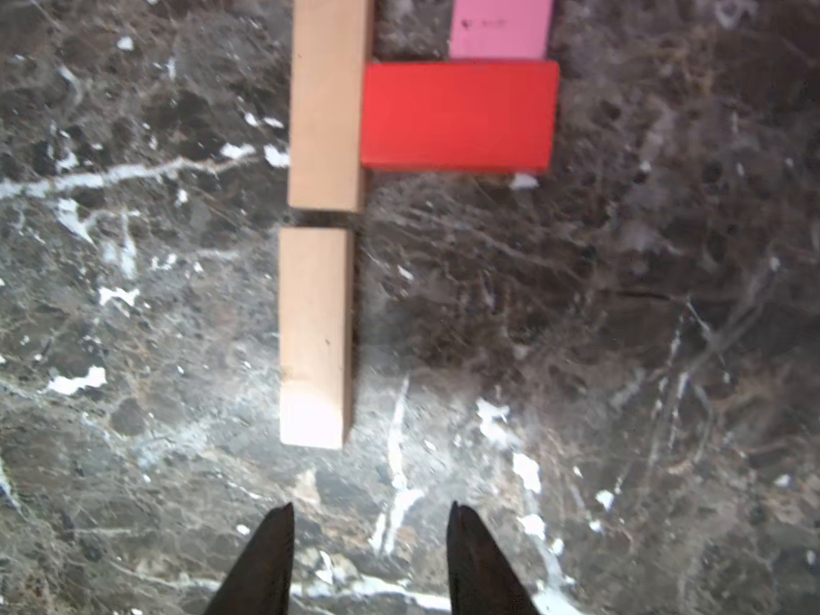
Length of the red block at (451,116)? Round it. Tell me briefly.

End to end, the red block at (451,116) spans about 6 cm.

